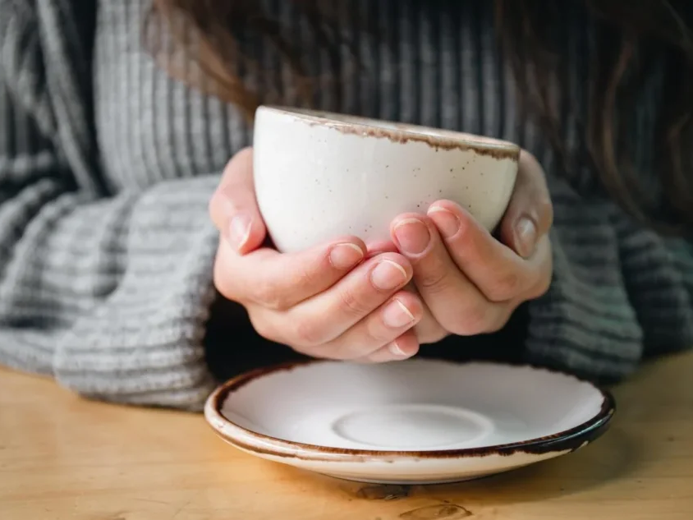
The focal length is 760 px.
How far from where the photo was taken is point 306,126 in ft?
1.16

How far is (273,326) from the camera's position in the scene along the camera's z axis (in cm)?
43

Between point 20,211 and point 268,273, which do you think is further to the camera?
point 20,211

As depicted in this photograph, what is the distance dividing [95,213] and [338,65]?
0.24m

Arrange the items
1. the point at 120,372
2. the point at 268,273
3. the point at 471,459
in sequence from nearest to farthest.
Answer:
the point at 471,459 < the point at 268,273 < the point at 120,372

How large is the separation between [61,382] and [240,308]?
13 cm

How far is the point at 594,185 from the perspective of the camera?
638 mm

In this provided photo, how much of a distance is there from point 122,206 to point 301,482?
0.34m

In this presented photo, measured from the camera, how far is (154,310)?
1.65ft

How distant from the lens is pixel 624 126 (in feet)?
2.08

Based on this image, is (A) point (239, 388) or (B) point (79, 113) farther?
(B) point (79, 113)

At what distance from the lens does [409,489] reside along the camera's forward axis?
35cm

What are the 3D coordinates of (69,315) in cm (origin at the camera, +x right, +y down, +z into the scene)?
(-22, 4, 62)

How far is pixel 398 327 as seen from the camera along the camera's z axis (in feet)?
1.22

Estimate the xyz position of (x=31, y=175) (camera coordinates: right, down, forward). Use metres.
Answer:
(-0.29, -0.08, 0.70)

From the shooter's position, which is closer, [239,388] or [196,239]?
[239,388]

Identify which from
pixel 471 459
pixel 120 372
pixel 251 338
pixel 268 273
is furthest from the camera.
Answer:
pixel 251 338

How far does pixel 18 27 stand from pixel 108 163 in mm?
140

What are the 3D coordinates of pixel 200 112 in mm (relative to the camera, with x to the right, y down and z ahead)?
(-122, -124, 642)

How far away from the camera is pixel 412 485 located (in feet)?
1.17

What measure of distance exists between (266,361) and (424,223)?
0.27 m

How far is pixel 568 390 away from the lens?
432 millimetres

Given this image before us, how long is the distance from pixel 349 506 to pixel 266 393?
0.39ft
